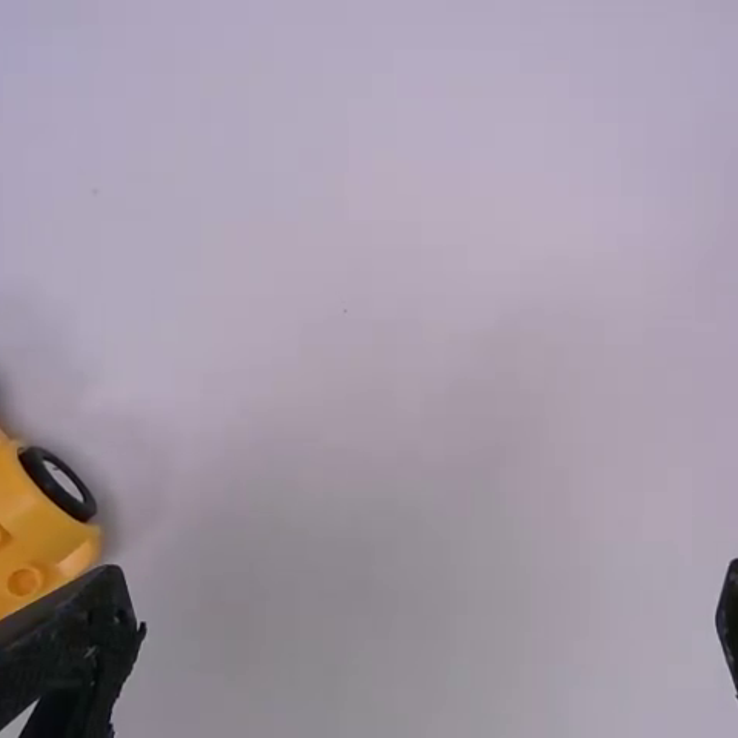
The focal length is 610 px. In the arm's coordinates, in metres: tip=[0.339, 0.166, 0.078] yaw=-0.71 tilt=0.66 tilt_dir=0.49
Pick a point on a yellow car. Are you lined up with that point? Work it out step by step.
Yellow car: pixel (13, 534)
Where the gripper would land if it went straight down: (336, 529)
Gap right in the picture ≈ -0.089 m
Gap up in the picture ≈ 0.004 m
Picture right, in the arm's axes = (cos(yaw), sin(yaw)) = (cos(-0.71), sin(-0.71)) = (0.758, -0.652)
Picture up, in the arm's axes = (-sin(yaw), cos(yaw)) = (0.652, 0.758)
Move = gap right · picture right + gap up · picture up = -0.089 · (0.758, -0.652) + 0.004 · (0.652, 0.758) = (-0.065, 0.061) m
Target = tip + move = (0.339, 0.166) + (-0.065, 0.061) = (0.274, 0.227) m
Distance to move = √((-0.065)² + 0.061²) = 0.089 m
Lined up (within 0.02 m)? 0.089 ≥ 0.02, so no
